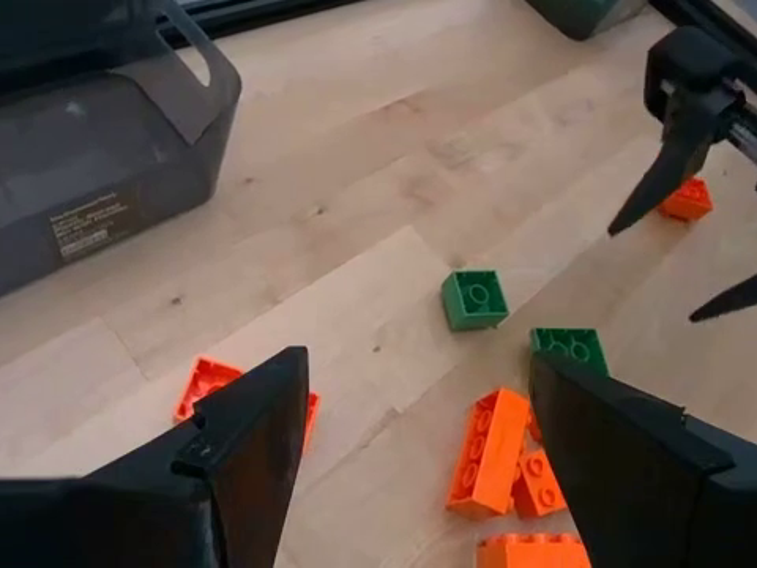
Getting the TCP in line with the orange brick at pixel 540,499 takes 8 cm right and 14 cm down.
In this image, the depth of the orange brick at pixel 540,499 is roughly 27 cm.
The lateral and vertical move bringing the gripper in line with the orange block at pixel 500,412 is 6 cm right and 10 cm down.
The side-to-side move that centers the gripper on the green brick at pixel 472,292 is 6 cm right.
